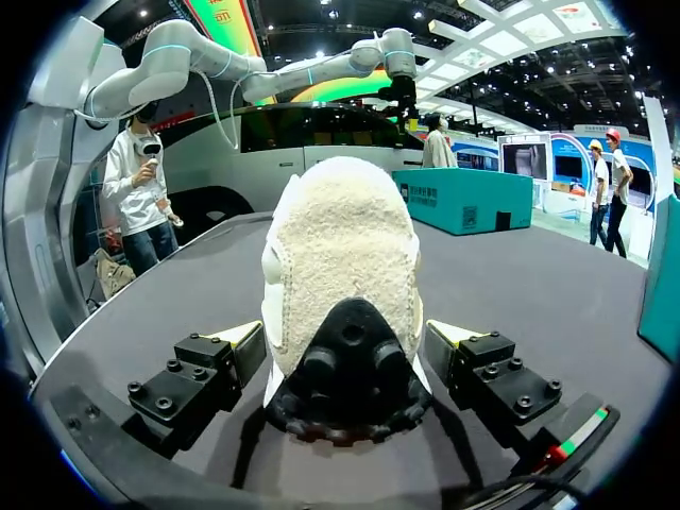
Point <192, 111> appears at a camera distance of ten feet.
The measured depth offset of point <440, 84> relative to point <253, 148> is eight feet.
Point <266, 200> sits eight feet from the camera.
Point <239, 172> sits eight feet from the camera.
